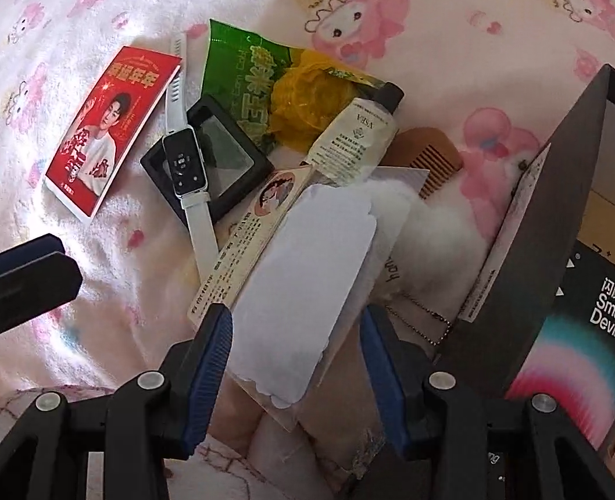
- range the spot at pixel [118, 37] to the spot at pixel [369, 178] (cm): 28.2
- depth to the spot at pixel [118, 37] (cm): 26.2
- the spot at pixel [140, 10] observed depth (cm): 26.5
- shallower of the spot at pixel [436, 227] and the spot at pixel [85, 197]: spot at pixel [436, 227]
- depth reading for the spot at pixel [124, 47] (cm): 25.4
- farther from lens, the spot at pixel [215, 432] or the spot at pixel [369, 178]: spot at pixel [215, 432]
- the spot at pixel [215, 432] to the spot at pixel [124, 47] straight line (cm): 32.0
